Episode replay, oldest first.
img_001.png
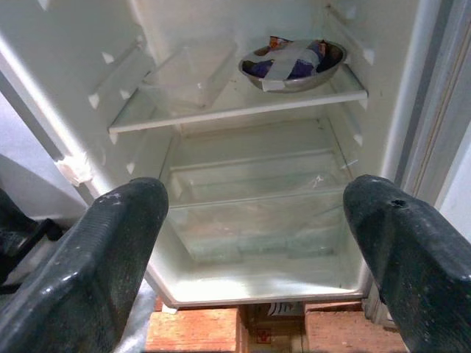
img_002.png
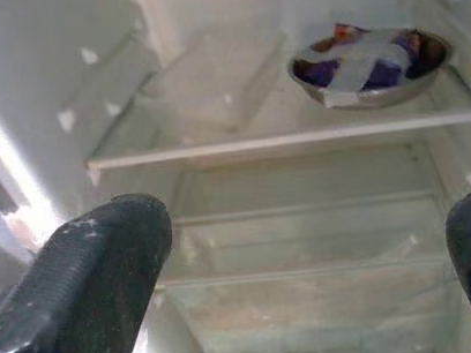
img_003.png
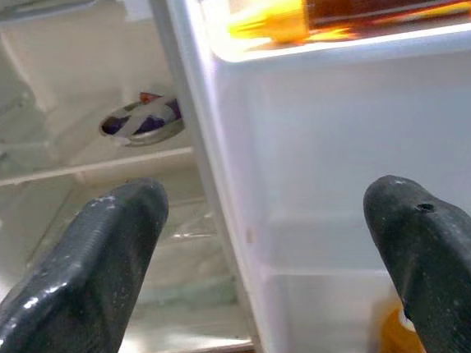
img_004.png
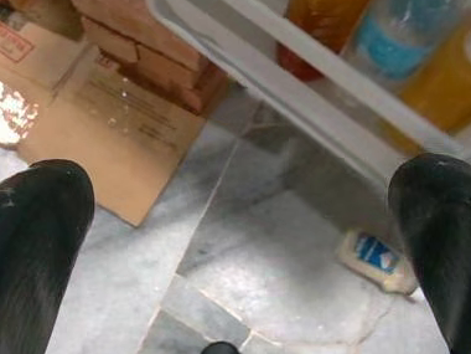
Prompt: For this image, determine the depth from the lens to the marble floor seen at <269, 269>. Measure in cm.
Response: approx. 72.9 centimeters

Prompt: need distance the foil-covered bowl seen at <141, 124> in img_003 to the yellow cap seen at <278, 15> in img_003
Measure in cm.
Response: approx. 36.7 centimeters

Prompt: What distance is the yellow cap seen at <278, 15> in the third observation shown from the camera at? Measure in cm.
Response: approx. 18.6 centimeters

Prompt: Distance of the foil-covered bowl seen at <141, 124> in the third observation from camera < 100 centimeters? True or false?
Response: true

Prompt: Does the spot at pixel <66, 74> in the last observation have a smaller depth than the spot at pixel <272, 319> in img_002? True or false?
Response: false

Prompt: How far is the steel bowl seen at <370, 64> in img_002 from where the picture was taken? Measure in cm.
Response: approx. 43.9 centimeters

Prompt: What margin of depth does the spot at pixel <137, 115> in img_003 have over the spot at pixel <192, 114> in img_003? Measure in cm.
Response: approx. 33.0 centimeters

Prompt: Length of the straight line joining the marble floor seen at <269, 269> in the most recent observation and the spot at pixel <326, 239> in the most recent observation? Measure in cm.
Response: approx. 9.5 centimeters

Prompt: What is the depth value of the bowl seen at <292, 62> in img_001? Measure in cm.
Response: approx. 43.4 centimeters

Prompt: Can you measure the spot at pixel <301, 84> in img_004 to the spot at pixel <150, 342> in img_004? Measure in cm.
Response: approx. 43.0 centimeters

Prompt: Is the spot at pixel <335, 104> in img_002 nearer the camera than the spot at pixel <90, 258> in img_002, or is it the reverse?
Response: the spot at pixel <90, 258> in img_002

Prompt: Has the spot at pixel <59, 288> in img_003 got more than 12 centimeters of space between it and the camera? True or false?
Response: false

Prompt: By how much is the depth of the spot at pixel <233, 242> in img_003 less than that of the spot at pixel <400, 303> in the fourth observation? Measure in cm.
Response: 44.7 centimeters

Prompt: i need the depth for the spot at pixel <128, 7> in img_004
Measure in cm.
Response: approx. 62.4 centimeters

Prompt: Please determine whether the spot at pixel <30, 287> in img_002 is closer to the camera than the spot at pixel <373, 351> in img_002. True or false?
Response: true

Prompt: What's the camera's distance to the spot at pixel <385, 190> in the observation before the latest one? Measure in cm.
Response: approx. 9.2 centimeters

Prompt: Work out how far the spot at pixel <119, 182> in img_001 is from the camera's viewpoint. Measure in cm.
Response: approx. 46.9 centimeters

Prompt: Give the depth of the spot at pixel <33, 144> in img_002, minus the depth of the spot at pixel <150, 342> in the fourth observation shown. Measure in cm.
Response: -28.1 centimeters

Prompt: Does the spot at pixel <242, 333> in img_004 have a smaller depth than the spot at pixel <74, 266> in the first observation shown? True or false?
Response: false

